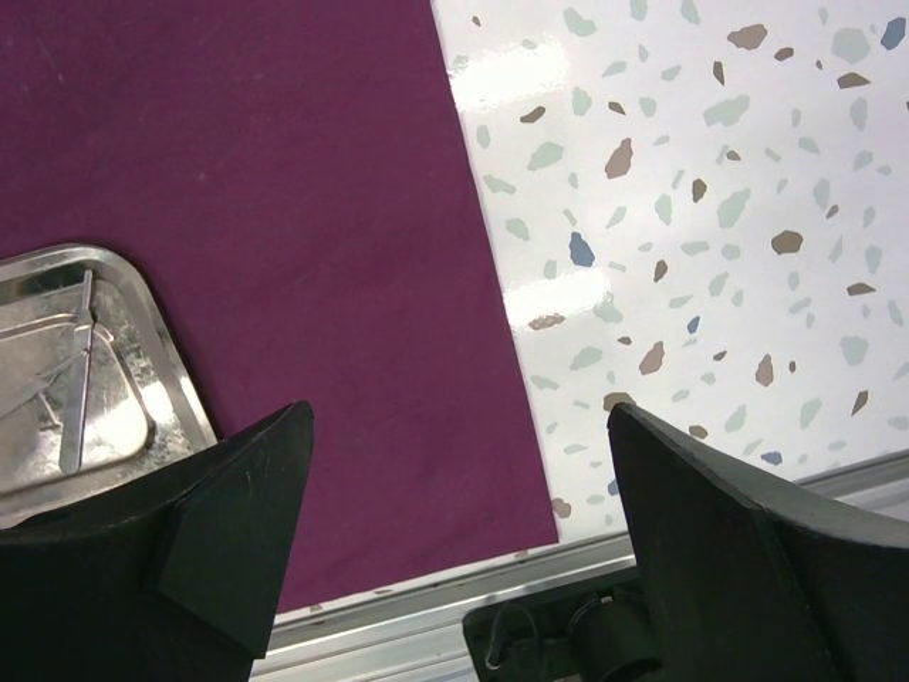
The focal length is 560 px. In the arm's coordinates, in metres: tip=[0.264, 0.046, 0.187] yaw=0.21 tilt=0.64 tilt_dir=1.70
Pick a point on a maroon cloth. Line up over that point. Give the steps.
Maroon cloth: pixel (263, 152)
Spot straight below the gripper: (445, 307)
Offset right in the picture ≈ -0.094 m
Offset up in the picture ≈ 0.083 m
Picture right, in the arm's axes = (cos(yaw), sin(yaw)) = (cos(0.21), sin(0.21)) = (0.978, 0.208)
Picture up, in the arm's axes = (-sin(yaw), cos(yaw)) = (-0.208, 0.978)
Move = offset right × picture right + offset up × picture up = -0.094 × (0.978, 0.208) + 0.083 × (-0.208, 0.978) = (-0.109, 0.062) m
Target = tip + move = (0.264, 0.046) + (-0.109, 0.062) = (0.155, 0.108) m
Distance to move = √((-0.109)² + 0.062²) = 0.125 m
Already lined up (within 0.02 m)? 0.125 ≥ 0.02, so no
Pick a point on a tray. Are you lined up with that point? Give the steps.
Tray: pixel (144, 418)
Spot straight below the gripper: (445, 307)
Offset right in the picture ≈ -0.177 m
Offset up in the picture ≈ -0.062 m
Picture right, in the arm's axes = (cos(yaw), sin(yaw)) = (cos(0.21), sin(0.21)) = (0.978, 0.208)
Picture up, in the arm's axes = (-sin(yaw), cos(yaw)) = (-0.208, 0.978)
Move = offset right × picture right + offset up × picture up = -0.177 × (0.978, 0.208) + (-0.062) × (-0.208, 0.978) = (-0.160, -0.097) m
Target = tip + move = (0.264, 0.046) + (-0.160, -0.097) = (0.104, -0.051) m
Distance to move = √((-0.160)² + (-0.097)²) = 0.187 m
Lined up (within 0.02 m)? 0.187 ≥ 0.02, so no
